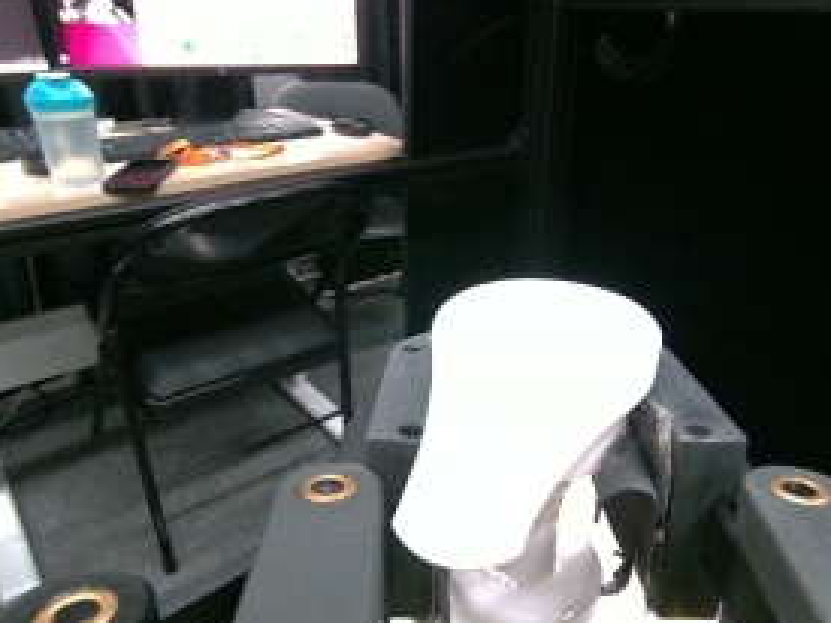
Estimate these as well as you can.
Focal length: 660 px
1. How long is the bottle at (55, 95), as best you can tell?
It measures roughly 158 mm.
